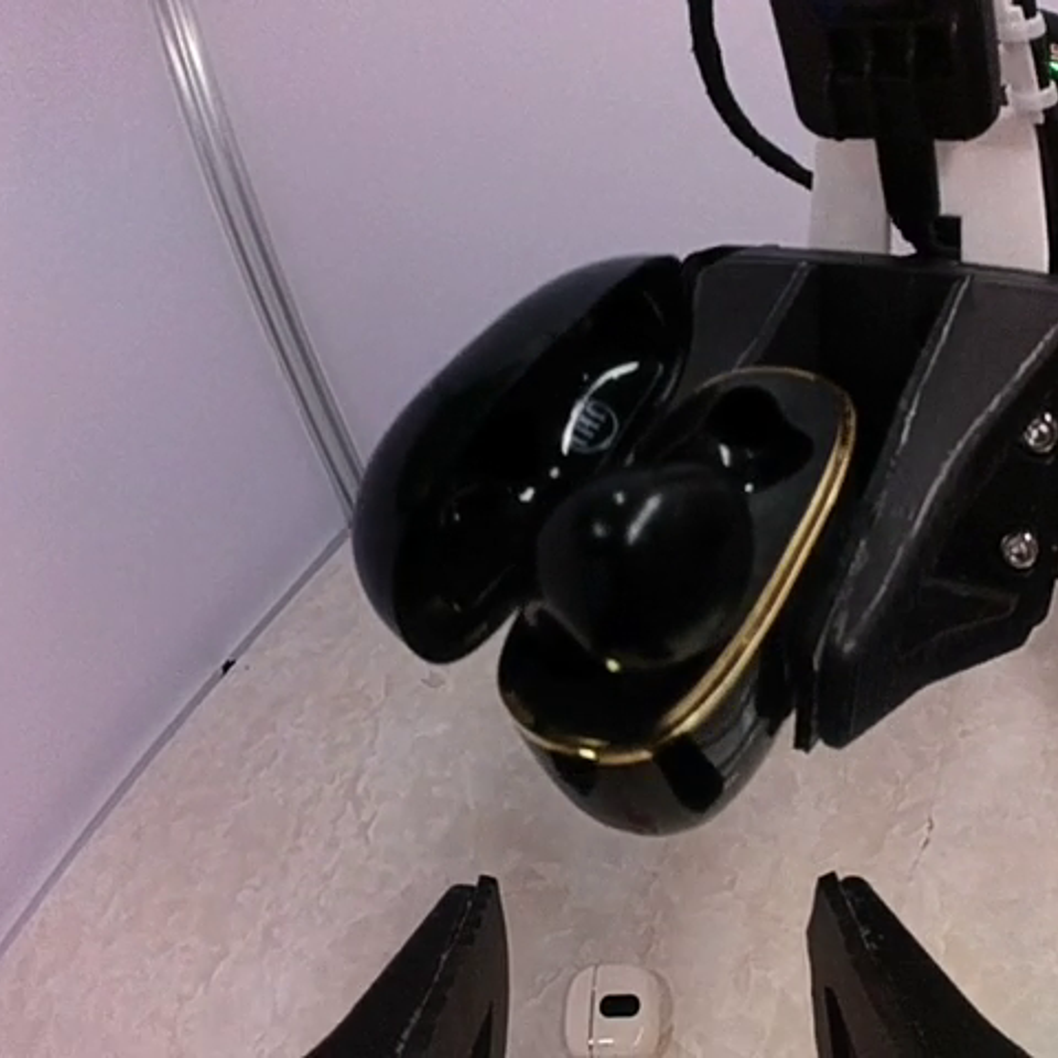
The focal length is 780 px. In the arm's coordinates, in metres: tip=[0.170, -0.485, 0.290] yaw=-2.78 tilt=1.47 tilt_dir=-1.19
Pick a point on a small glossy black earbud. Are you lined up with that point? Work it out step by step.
Small glossy black earbud: at (646, 552)
Going straight down, the gripper lands at: (655, 915)
Offset right in the image: about 0.013 m
Offset up in the image: about -0.008 m, ignoring height (the point only appears above the landing spot because of the viewpoint)
Image right, in the arm's axes = (cos(yaw), sin(yaw)) = (cos(-2.78), sin(-2.78)) = (-0.935, -0.354)
Image up, in the arm's axes = (-sin(yaw), cos(yaw)) = (0.354, -0.935)
Move = offset right * image right + offset up * image up = 0.013 * (-0.935, -0.354) + (-0.008) * (0.354, -0.935) = (-0.015, 0.003) m
Goal = tip + move = (0.170, -0.485) + (-0.015, 0.003) = (0.155, -0.482) m
Distance to move = sqrt((-0.015)^2 + 0.003^2) = 0.015 m
Lined up (within 0.02 m)? 0.015 < 0.02, so yes
